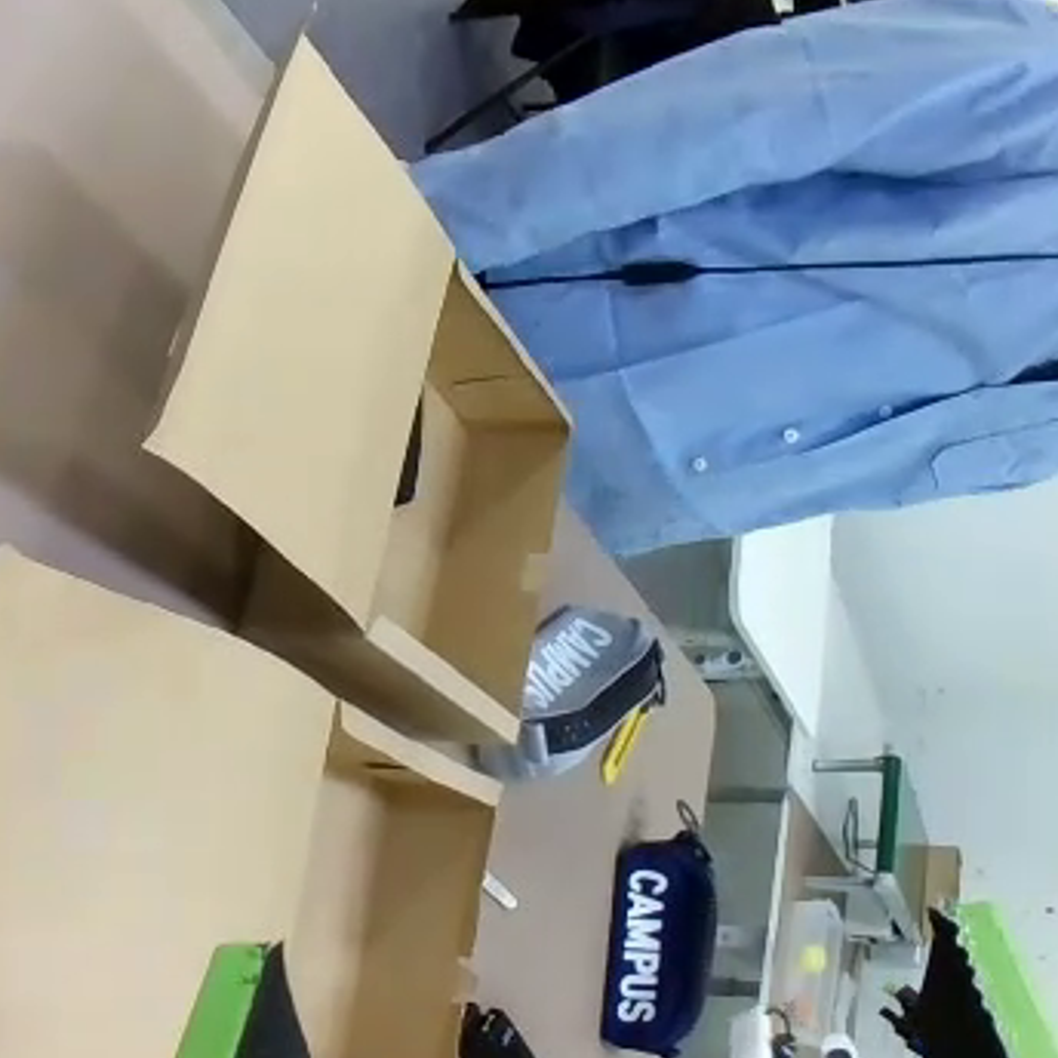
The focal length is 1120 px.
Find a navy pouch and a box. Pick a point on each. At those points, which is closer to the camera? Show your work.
Navy pouch: pixel (665, 881), depth ≈ 109.7 cm
Box: pixel (161, 798), depth ≈ 42.4 cm
Depths: 42.4 < 109.7
Answer: box
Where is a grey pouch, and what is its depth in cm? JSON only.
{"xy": [598, 659], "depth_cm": 92.5}
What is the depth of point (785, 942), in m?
2.046
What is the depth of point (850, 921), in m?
2.329
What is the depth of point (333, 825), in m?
0.665
